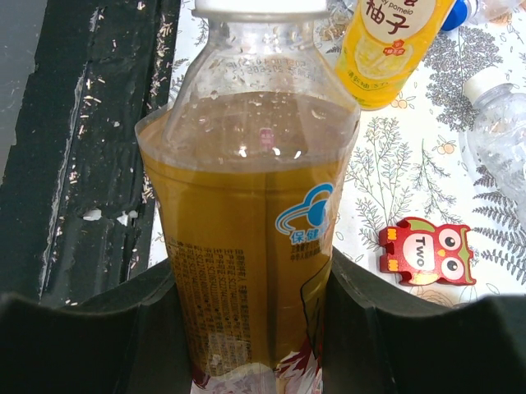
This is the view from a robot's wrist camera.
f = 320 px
camera proximity the cap @ [488, 78] vs the bottle @ [391, 33] = The bottle.
the red owl toy z-depth = 25.5 centimeters.
width of the red owl toy = 6.5 centimeters.
true distance the cap @ [488, 78] to the red owl toy @ [428, 254] = 16.5 centimeters.
